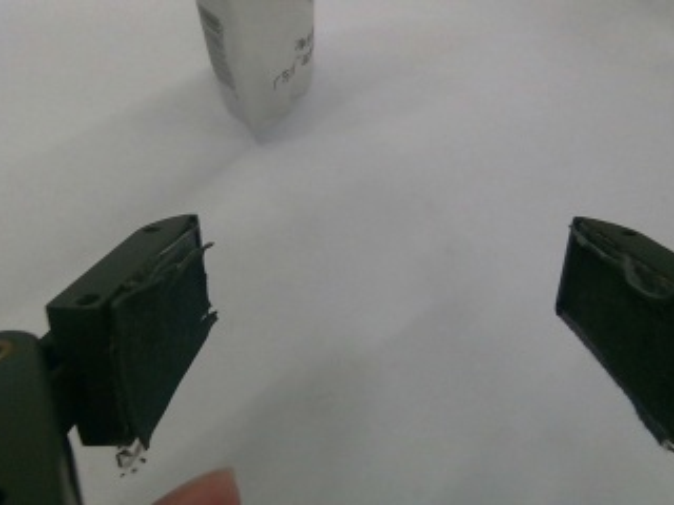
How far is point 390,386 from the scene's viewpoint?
0.14 metres

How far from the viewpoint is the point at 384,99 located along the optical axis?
22.5 cm

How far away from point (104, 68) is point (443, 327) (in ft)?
0.70

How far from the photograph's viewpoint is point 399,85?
0.761 ft

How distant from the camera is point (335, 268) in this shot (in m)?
0.17

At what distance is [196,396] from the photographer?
0.456ft

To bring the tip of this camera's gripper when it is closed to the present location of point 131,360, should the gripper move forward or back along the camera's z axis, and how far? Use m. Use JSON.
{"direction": "back", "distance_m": 0.037}

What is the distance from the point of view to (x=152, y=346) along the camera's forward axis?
81mm

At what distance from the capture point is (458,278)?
165mm

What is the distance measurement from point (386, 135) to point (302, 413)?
0.426 feet

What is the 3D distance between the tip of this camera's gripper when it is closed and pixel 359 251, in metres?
0.06

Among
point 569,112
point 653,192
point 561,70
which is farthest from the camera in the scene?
point 561,70

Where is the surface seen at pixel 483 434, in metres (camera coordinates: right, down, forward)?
(0.043, 0.054, 0.133)

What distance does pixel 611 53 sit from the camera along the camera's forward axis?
255 mm

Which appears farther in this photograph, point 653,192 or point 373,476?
point 653,192

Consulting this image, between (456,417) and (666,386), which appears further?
(456,417)

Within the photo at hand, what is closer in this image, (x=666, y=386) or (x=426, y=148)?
(x=666, y=386)

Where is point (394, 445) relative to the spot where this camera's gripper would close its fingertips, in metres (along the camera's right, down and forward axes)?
(0.003, 0.054, 0.020)

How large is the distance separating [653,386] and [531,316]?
0.271ft

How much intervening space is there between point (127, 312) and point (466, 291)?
4.68 inches

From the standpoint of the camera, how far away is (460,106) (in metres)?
0.22

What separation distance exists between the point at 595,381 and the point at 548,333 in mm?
20

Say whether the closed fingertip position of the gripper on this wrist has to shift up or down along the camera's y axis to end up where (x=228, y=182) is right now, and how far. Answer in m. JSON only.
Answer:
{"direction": "up", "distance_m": 0.031}

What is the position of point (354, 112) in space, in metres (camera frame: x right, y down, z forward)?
(0.009, -0.067, 0.219)

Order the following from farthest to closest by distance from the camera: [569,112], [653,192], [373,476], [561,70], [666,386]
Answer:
[561,70] > [569,112] > [653,192] > [373,476] > [666,386]

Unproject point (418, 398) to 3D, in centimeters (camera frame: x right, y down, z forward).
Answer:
(2.5, 4.5, 13.9)

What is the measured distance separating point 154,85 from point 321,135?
0.09 metres
